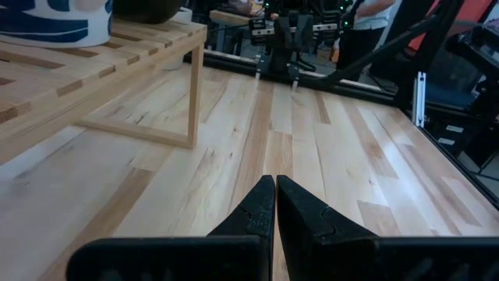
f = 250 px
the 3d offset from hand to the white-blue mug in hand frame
left by 0.118 m, up by 0.070 m, forward by 0.052 m
